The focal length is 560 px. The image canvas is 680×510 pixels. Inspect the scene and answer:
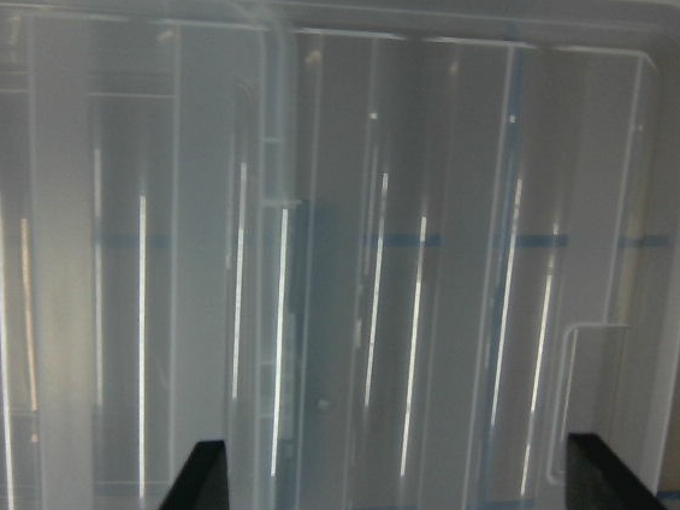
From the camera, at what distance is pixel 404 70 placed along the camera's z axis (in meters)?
0.42

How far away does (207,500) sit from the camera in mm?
128

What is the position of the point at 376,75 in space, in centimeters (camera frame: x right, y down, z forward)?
(2.7, -13.7, 42.3)

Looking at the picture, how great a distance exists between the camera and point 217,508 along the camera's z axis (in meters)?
0.14

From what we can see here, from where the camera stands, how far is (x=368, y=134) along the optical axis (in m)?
0.43

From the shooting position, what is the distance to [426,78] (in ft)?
1.40

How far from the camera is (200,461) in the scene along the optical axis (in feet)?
0.44

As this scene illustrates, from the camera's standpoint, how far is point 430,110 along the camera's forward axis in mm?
432

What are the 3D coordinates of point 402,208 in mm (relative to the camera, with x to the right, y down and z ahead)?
(50, -37, 445)

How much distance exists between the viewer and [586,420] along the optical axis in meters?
0.49

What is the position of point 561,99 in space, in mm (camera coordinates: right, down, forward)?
(176, -124, 439)

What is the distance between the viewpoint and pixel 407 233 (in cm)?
44.9
